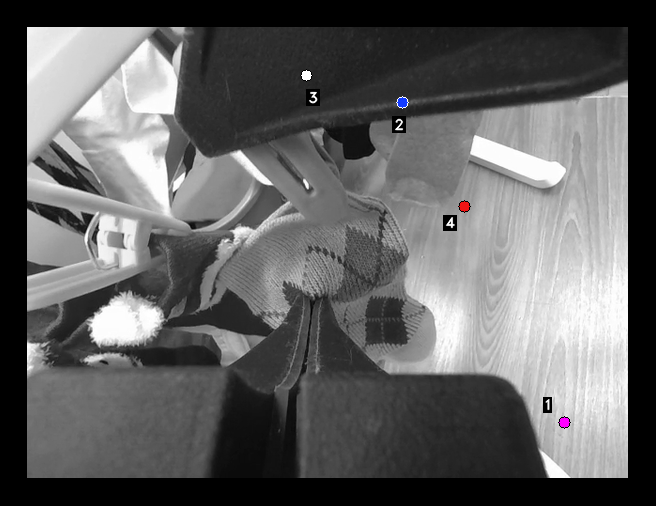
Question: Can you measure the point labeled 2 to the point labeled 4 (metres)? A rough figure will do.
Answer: 0.47 meters

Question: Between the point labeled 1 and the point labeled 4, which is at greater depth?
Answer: The point labeled 4

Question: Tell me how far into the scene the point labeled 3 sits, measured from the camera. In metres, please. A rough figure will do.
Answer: 0.07 meters

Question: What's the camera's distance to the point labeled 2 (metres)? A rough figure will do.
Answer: 0.06 meters

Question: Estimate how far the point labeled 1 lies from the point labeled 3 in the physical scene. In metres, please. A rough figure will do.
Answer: 0.44 meters

